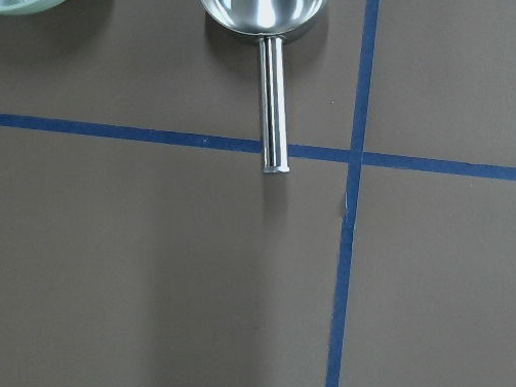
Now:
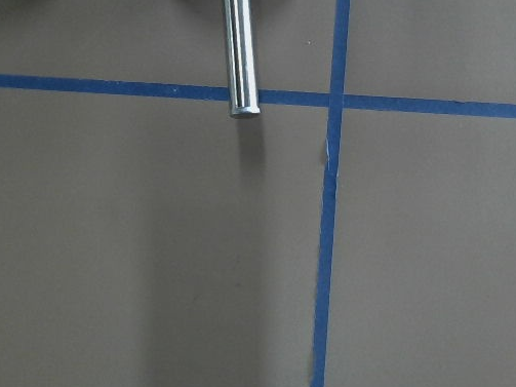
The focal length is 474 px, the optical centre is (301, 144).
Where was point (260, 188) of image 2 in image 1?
[281, 236]
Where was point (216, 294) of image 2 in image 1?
[235, 336]
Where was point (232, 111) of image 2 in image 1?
[264, 169]
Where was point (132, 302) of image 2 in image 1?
[154, 340]
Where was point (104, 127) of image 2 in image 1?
[136, 172]
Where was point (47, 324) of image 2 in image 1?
[71, 359]
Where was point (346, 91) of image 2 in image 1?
[365, 149]
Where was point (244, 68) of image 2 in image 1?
[277, 129]
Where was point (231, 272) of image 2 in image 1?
[250, 315]
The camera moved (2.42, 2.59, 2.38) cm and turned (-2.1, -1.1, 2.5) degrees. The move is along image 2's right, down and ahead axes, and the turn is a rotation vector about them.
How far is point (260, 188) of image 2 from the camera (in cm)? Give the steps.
In image 1: (281, 236)
Lens distortion: small
Corrected for the turn = (281, 236) rotated by (2.1, 1.1, -2.5) degrees = (294, 219)
Disparity in x = 294 - 260 = 34 px
Pixels from centre = 294 - 301 = -7 px
Depth = (focal length · move right - pixels from centre · move ahead) / disparity = (474 · 2.42 - (-7) · 2.38) / 34 = (1147.08 - (-16.66)) / 34 = 1163.74 / 34 = 34.2 cm
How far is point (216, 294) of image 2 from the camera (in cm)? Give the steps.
In image 1: (235, 336)
Lens distortion: small
Corrected for the turn = (235, 336) rotated by (2.1, 1.1, -2.5) degrees = (253, 318)
Disparity in x = 253 - 216 = 37 px
Pixels from centre = 253 - 301 = -48 px
Depth = (focal length · move right - pixels from centre · move ahead) / disparity = (474 · 2.42 - (-48) · 2.38) / 37 = (1147.08 - (-114.24)) / 37 = 1261.32 / 37 = 34.1 cm
